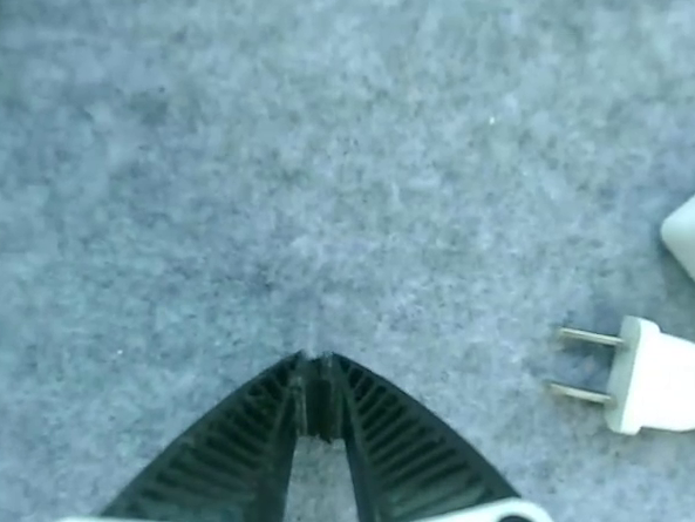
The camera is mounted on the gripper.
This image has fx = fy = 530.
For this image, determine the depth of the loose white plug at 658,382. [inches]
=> Roughly 4.1 in from the viewpoint.
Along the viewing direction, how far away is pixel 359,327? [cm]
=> Close to 11.9 cm.
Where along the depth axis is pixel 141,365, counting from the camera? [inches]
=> 4.8 in, roughly.
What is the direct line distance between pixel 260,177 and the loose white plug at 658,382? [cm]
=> Just about 9.3 cm.
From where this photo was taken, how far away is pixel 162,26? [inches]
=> Somewhere near 4.6 in.
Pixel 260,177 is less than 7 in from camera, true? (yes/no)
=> Yes
